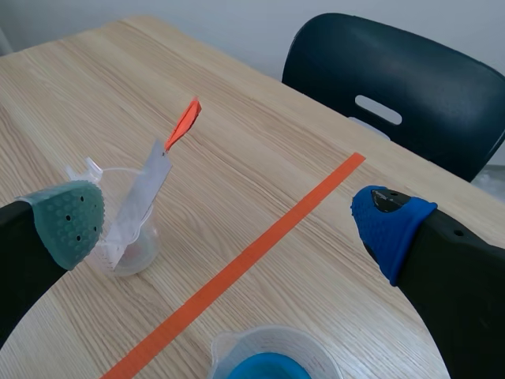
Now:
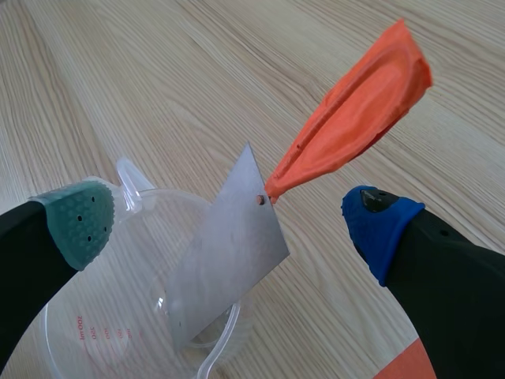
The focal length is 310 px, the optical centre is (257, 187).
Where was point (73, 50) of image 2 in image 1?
[25, 108]
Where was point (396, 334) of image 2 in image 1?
[236, 247]
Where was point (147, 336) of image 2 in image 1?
[94, 268]
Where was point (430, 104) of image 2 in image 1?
[259, 144]
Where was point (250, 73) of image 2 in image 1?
[159, 127]
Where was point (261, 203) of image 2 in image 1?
[161, 156]
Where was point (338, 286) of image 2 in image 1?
[208, 229]
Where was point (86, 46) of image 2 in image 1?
[36, 106]
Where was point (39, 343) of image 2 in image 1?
hidden
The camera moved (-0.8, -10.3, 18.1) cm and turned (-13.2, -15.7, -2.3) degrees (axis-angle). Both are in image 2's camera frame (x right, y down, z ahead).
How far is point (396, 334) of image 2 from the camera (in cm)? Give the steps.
Match in image 1: (236, 247)
Lens distortion: small
With the camera's turn undone = (236, 247) rotated by (13.2, 15.7, 2.3) degrees = (321, 176)
Shift in y = 176 - 334 = -158 px
Pixels from centre = 176 - 187 = -11 px
Depth = (focal length * move down - pixels from centre * move ahead) / shift = (310 * (-10.3) - (-11) * 18.1) / (-158) = (-3193 - (-199.1)) / (-158) = -2993.9 / (-158) = 18.9 cm
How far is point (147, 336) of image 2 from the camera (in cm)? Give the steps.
Match in image 1: (94, 268)
Lens distortion: small
With the camera's turn undone = (94, 268) rotated by (13.2, 15.7, 2.3) degrees = (193, 186)
Shift in y = 186 - 336 = -150 px
Pixels from centre = 186 - 187 = -1 px
Depth = (focal length * move down - pixels from centre * move ahead) / shift = (310 * (-10.3) - (-1) * 18.1) / (-150) = (-3193 - (-18.1)) / (-150) = -3174.9 / (-150) = 21.2 cm
